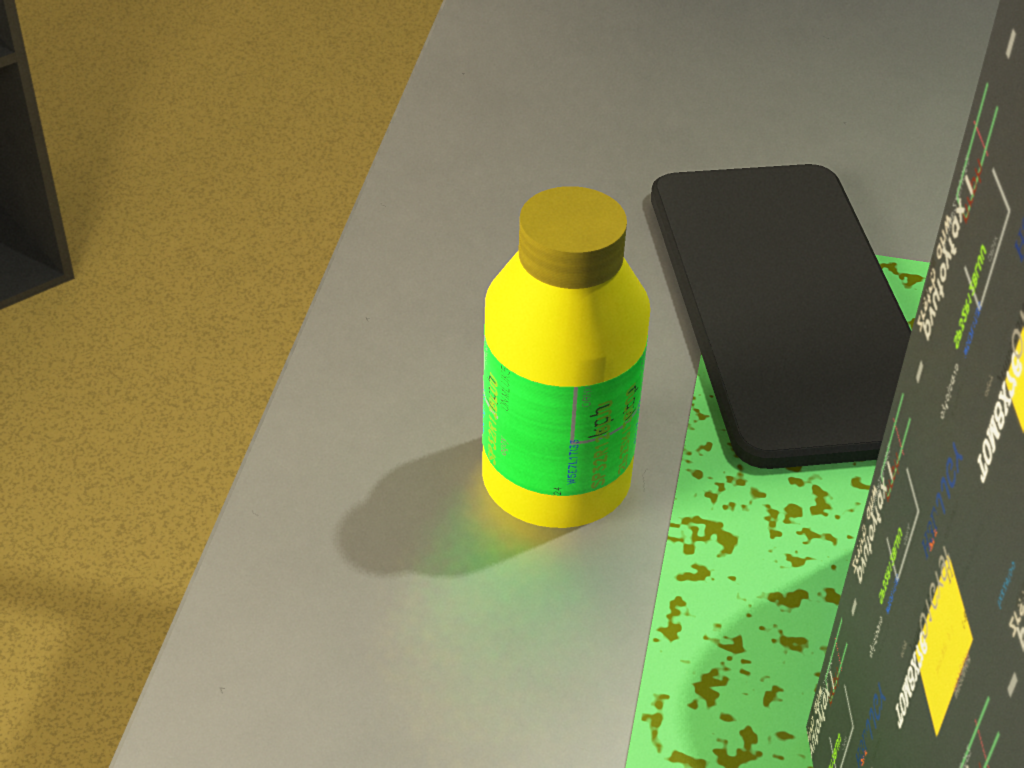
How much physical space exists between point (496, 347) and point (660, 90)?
25.4 centimetres

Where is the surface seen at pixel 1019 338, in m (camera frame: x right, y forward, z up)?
(0.088, 0.276, 0.008)

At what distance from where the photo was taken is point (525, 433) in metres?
0.47

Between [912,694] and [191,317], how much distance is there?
64.62 inches

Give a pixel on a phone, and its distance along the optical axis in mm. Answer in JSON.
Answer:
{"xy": [785, 310], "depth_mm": 562}

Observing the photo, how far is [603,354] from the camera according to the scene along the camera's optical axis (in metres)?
0.45

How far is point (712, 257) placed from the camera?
1.911 feet

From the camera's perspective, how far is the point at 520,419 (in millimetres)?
470

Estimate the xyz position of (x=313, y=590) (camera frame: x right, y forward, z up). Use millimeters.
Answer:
(-60, 478, -62)

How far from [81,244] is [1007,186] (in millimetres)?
1835

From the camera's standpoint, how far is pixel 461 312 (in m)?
0.57

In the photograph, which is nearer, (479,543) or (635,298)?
(635,298)

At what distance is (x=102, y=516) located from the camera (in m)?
1.68

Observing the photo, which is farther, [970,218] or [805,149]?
[805,149]

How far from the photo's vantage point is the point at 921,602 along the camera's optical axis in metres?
0.33

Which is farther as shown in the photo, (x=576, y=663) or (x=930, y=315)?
(x=576, y=663)

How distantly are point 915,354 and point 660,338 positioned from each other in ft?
0.74

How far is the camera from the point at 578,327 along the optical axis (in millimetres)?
446
